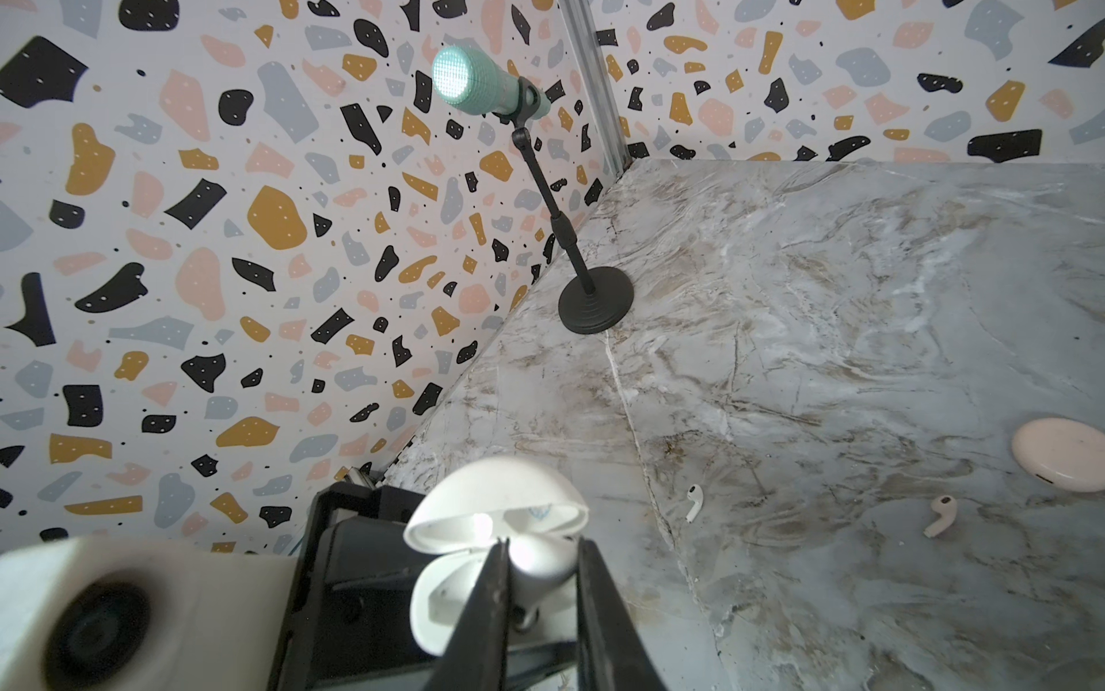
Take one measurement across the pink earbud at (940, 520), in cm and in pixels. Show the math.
Real span ≈ 3.0 cm
Endpoints: (936, 535), (947, 495)
Span in the image = √((947 − 936)² + (535 − 495)²) = 41 px
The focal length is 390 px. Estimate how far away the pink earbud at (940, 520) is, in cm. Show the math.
Distance = focal length × real span ÷ span in the image = 390 × 3.0 ÷ 41 = 28.5 cm
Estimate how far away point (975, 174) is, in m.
0.443
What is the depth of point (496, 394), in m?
0.564
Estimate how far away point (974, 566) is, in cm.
27.4
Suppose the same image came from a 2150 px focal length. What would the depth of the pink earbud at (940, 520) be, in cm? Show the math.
Distance = focal length × real span ÷ span in the image = 2150 × 3.0 ÷ 41 = 157.3 cm
